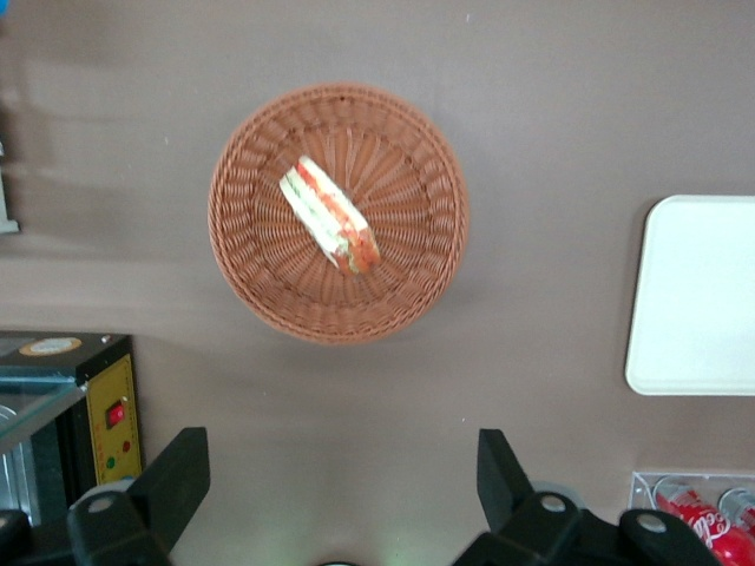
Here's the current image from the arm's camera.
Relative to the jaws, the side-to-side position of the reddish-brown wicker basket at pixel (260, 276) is 13.2cm to the left.
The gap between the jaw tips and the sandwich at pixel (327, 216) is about 32.9cm.
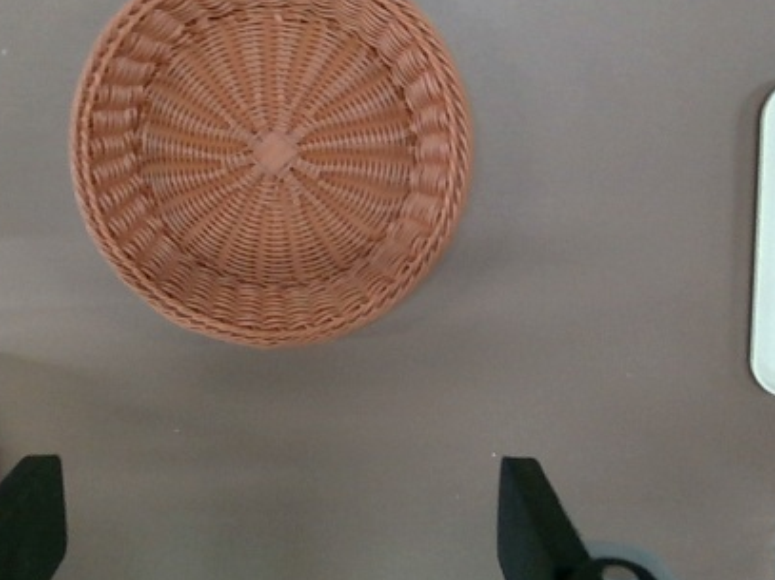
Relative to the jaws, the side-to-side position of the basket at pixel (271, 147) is 4.1cm to the left.
